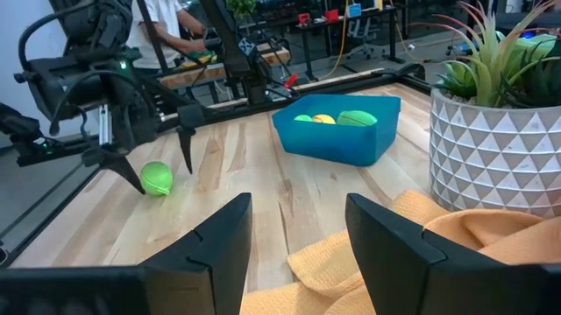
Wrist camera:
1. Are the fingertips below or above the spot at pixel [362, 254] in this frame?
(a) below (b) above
b
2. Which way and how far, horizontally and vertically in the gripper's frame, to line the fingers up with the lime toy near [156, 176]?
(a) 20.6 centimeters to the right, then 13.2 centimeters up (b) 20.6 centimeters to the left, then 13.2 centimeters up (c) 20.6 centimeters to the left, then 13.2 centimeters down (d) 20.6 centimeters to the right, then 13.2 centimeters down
c
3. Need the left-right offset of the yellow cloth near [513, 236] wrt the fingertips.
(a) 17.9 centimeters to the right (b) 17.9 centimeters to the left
a
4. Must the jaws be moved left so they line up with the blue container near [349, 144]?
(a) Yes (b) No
b
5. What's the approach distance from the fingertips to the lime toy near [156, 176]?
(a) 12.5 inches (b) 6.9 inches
a
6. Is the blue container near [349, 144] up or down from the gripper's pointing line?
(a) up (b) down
b
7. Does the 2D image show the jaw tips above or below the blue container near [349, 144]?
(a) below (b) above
a
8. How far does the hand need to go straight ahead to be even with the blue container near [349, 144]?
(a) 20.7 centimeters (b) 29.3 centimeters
b
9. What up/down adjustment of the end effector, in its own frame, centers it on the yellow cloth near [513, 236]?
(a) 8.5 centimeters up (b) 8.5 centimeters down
b
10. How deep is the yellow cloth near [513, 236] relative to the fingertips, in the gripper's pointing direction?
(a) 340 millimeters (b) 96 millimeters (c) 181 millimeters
b
